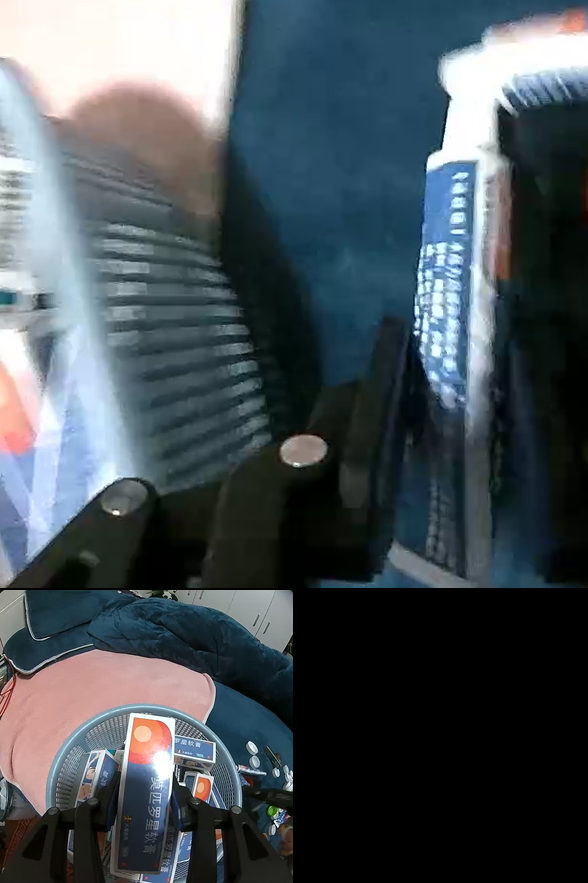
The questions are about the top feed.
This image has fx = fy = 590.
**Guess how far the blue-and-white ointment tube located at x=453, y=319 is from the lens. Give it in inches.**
The depth is 3.9 inches.

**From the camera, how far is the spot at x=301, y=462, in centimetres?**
Maybe 8.2 centimetres.

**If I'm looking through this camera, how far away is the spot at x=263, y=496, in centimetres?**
Its depth is about 7.5 centimetres.

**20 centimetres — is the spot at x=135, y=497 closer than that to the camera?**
yes

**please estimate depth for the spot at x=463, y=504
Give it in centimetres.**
Roughly 9.6 centimetres from the viewpoint.

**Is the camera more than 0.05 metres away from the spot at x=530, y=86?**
yes

